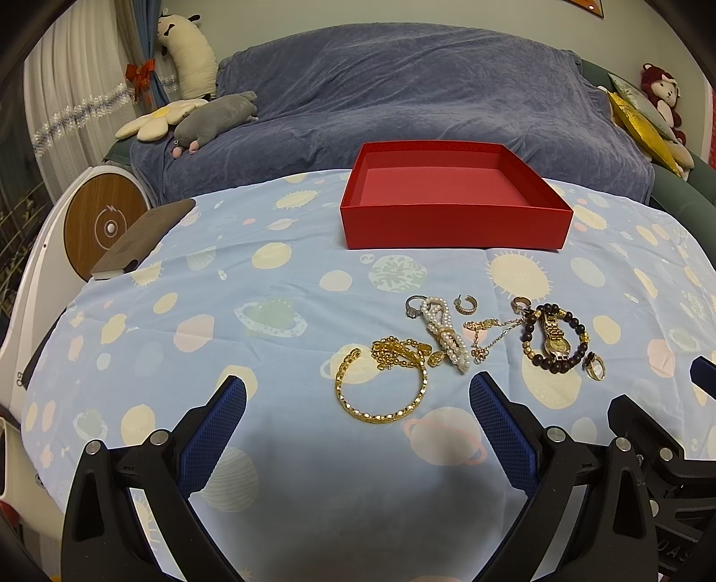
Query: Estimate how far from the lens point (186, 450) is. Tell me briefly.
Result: Looks like 61mm.
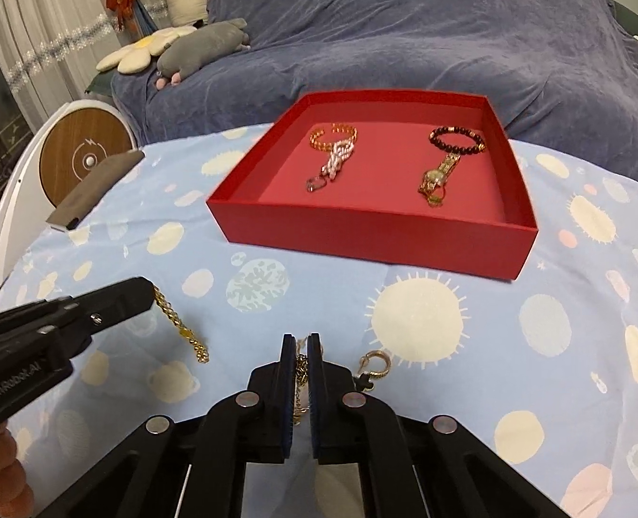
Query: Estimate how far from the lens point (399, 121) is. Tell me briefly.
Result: Looks like 342mm.
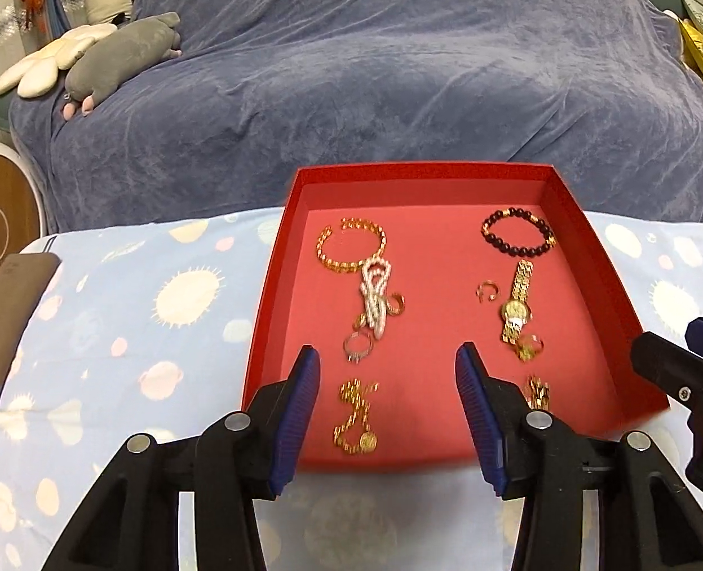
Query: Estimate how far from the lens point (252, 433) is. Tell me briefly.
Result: Looks like 76mm.
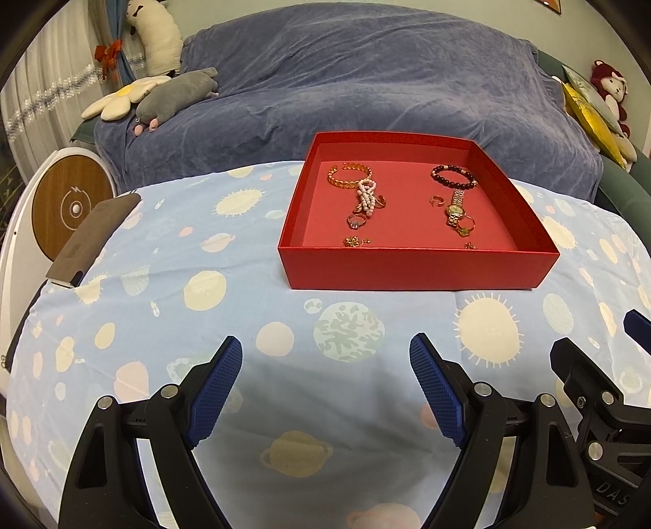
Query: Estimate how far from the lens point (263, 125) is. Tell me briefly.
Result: Looks like 678mm.
